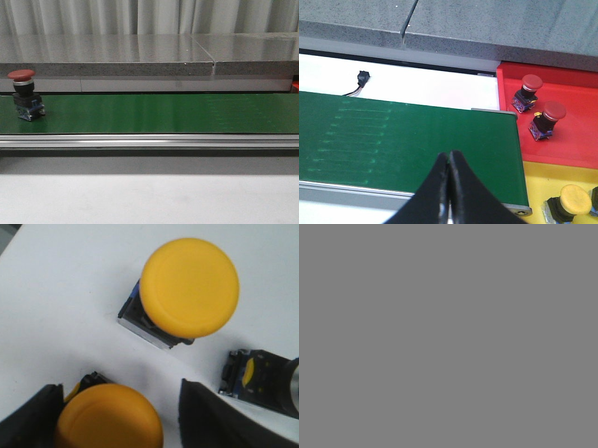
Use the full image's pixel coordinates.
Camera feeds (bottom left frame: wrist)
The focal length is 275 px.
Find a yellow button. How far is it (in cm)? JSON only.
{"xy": [109, 434], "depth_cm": 9.4}
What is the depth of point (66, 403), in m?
0.113
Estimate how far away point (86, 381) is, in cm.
14.1
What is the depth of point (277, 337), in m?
0.186
